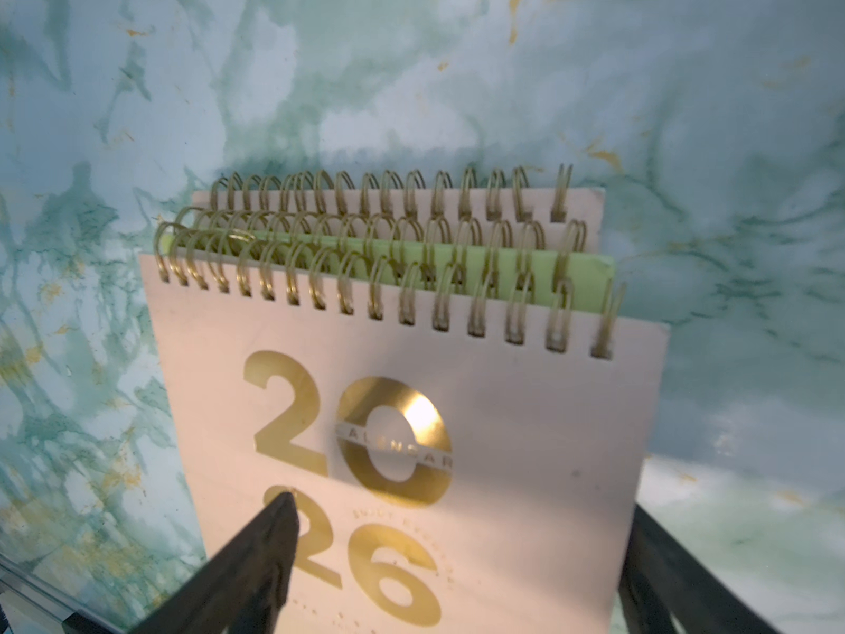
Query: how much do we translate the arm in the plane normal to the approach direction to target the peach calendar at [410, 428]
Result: Left: 0.9cm; up: 2.2cm
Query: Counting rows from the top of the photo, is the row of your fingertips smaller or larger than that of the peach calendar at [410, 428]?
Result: Larger
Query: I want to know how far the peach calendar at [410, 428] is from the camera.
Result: 9.1cm
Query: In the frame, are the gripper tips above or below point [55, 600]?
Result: Above
